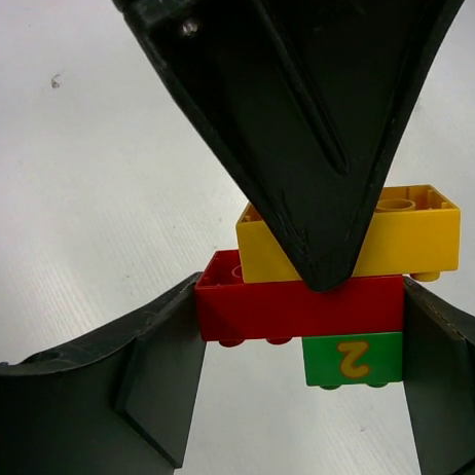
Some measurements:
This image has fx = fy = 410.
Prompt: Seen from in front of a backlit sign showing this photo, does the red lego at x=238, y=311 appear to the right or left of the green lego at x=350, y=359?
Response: Left.

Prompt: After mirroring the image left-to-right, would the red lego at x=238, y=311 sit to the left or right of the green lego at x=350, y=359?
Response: Right.

